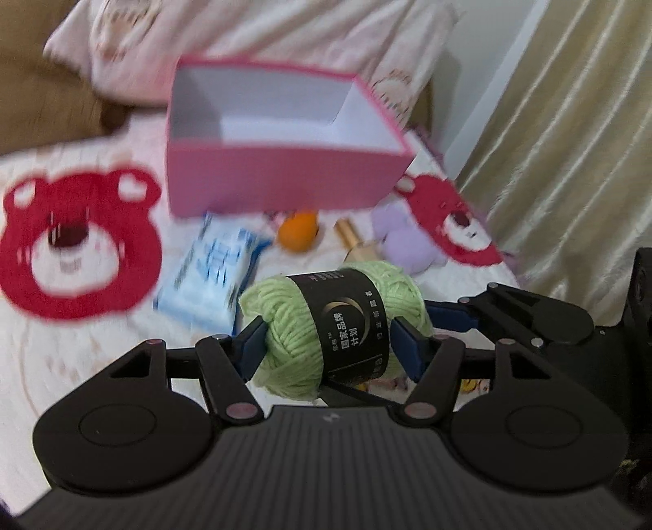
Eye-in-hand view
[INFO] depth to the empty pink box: 34 cm
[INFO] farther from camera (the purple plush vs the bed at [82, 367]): the purple plush
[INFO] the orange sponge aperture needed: 5 cm
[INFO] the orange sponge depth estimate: 33 cm
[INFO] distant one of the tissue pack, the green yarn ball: the tissue pack
